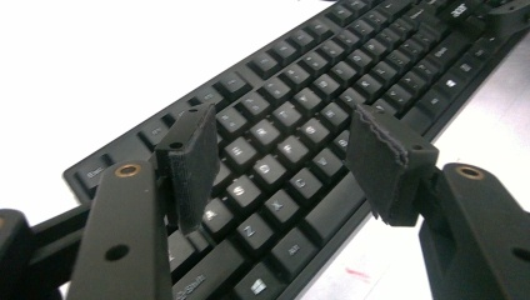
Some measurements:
i wonder if the letter key at (284,150) is wider than 1 inch
(yes/no)
Answer:
No.
What depth would a depth sensor at the camera report for the letter key at (284,150)? Answer in a sentence.
Answer:
Its depth is about 6.1 inches.
